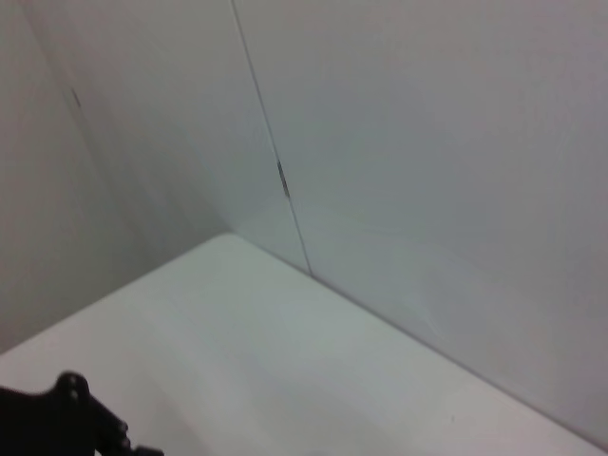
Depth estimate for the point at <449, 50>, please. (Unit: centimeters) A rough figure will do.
I'd say 38 cm.
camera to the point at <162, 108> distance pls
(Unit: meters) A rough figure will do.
Maybe 0.85 m.
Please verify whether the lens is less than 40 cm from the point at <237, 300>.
no
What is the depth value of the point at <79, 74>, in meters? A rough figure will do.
Maybe 1.13 m.
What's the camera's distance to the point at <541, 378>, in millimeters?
Looks like 462 mm.
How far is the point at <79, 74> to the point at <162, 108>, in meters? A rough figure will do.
That's roughly 0.38 m.
